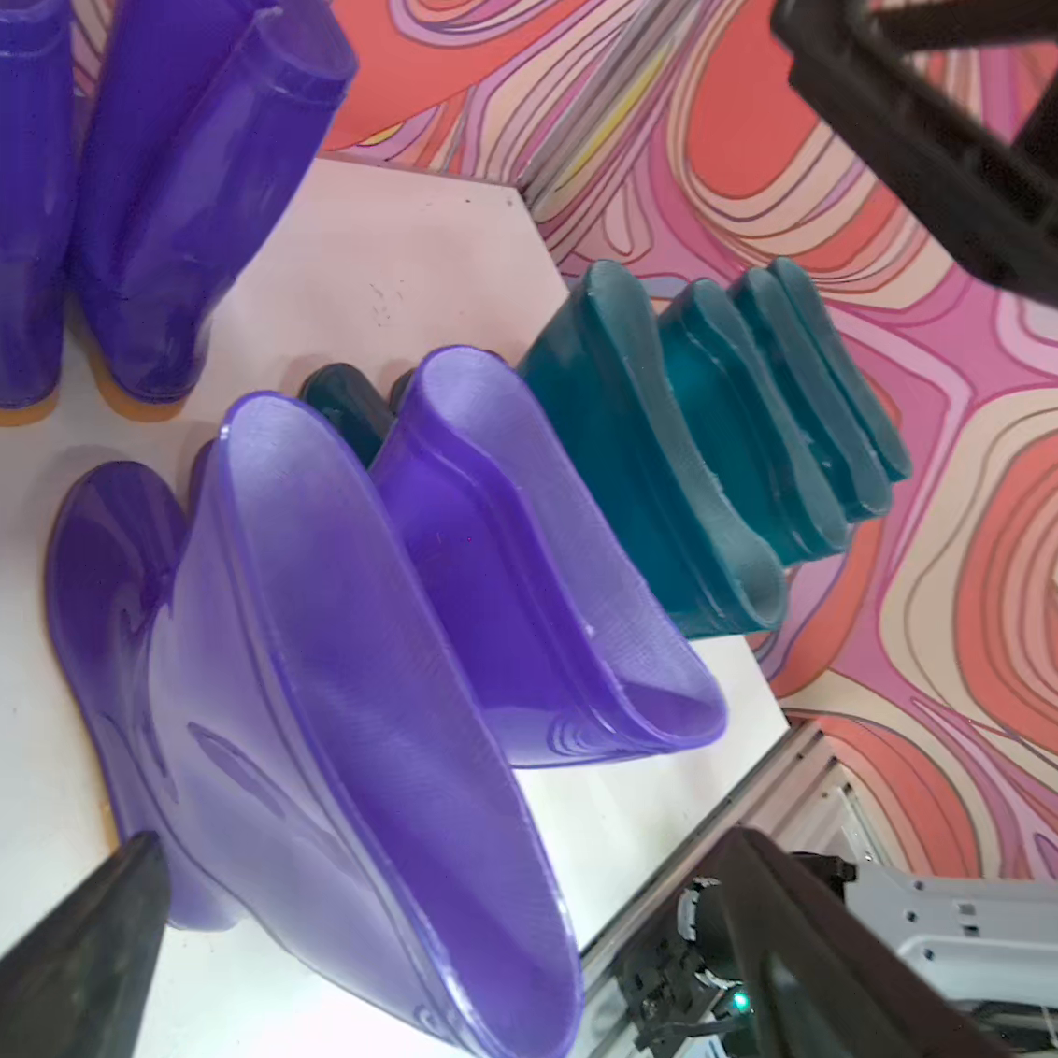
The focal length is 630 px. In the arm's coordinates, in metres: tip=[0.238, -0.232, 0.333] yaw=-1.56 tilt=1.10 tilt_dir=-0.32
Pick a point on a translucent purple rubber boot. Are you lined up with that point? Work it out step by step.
Translucent purple rubber boot: at (593, 684)
Going straight down, the gripper lands at: (112, 900)
Error right in the picture ~ 0.092 m
Error up in the picture ~ 0.054 m
Picture right, in the arm's axes = (cos(yaw), sin(yaw)) = (cos(-1.56), sin(-1.56)) = (0.011, -1.000)
Picture up, in the arm's axes = (-sin(yaw), cos(yaw)) = (1.000, 0.011)
Move = error right * picture right + error up * picture up = 0.092 * (0.011, -1.000) + 0.054 * (1.000, 0.011) = (0.055, -0.091) m
New position = tip + move = (0.238, -0.232) + (0.055, -0.091) = (0.293, -0.323) m
Distance to move = sqrt(0.055**2 + (-0.091)**2) = 0.106 m
Lined up (within 0.02 m)? 0.106 >= 0.02, so no
